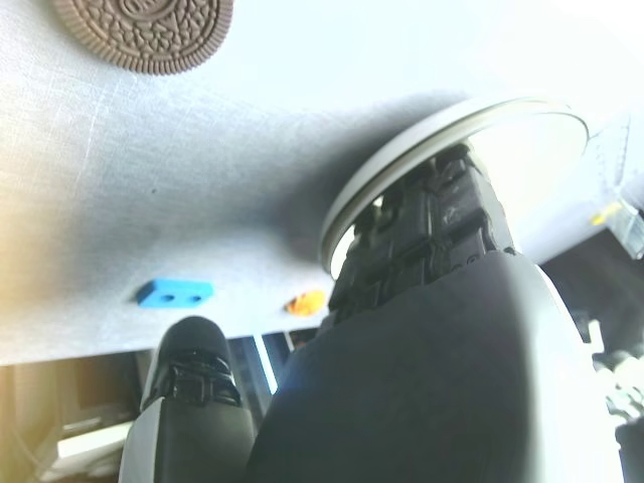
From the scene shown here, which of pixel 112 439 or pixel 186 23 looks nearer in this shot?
pixel 186 23

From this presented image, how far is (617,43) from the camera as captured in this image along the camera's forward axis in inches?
8.12

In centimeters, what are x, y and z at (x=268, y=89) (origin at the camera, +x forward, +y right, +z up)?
(13.2, -3.0, 6.7)

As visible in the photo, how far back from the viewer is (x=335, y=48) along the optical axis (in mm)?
130

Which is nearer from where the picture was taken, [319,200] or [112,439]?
[319,200]

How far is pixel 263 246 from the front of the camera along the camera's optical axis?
0.757 ft

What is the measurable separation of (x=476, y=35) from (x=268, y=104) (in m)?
0.10

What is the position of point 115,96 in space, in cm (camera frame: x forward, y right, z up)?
(10.9, -7.6, 5.4)

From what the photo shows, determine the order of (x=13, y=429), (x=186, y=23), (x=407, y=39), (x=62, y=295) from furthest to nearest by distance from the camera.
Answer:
1. (x=13, y=429)
2. (x=62, y=295)
3. (x=407, y=39)
4. (x=186, y=23)

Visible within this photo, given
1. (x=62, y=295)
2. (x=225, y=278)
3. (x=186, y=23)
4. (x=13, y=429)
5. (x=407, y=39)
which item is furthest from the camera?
(x=13, y=429)

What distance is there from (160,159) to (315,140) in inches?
2.78

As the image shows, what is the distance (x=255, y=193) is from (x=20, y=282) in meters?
0.12

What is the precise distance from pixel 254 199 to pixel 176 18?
99mm

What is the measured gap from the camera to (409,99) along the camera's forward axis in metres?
0.17

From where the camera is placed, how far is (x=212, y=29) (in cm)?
9.9

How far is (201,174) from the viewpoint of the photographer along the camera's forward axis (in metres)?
0.15

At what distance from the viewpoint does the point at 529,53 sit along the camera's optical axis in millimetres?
180

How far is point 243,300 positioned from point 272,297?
31 millimetres

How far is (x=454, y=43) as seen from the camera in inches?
6.03

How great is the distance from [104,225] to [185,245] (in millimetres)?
44

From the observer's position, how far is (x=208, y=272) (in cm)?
23.1

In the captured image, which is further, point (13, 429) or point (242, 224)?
point (13, 429)

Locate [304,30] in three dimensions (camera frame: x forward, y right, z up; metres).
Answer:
(0.119, -0.014, 0.082)
